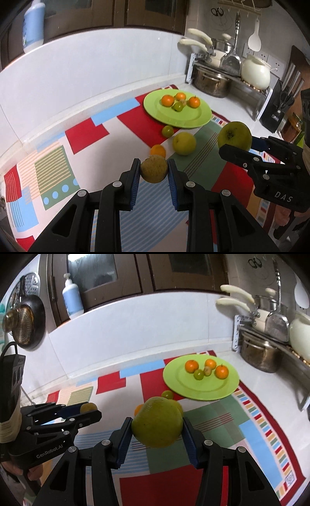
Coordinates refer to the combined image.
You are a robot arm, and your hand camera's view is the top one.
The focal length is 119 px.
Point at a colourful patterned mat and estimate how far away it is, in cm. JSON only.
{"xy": [85, 134], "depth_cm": 26.9}
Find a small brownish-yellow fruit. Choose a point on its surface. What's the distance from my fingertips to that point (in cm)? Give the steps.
Where the fingertips would meet: pixel (153, 162), depth ≈ 13.1 cm
Small brownish-yellow fruit: pixel (154, 169), depth ≈ 10.3 cm
Forward = object depth − fingertip depth = 10.3 − 13.1 = -2.8 cm
Right of the fingertips ≈ 0.1 cm
Down from the fingertips ≈ -0.1 cm
Total distance = √(forward² + right² + down²) = √((-2.8)² + 0.1² + (-0.1)²) = 2.8 cm
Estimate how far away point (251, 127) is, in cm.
34.9
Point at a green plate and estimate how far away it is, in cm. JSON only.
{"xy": [192, 120], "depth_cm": 32.8}
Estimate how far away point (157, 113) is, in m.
0.330
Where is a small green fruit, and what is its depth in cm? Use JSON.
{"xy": [168, 131], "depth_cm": 27.1}
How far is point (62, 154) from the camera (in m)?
0.219
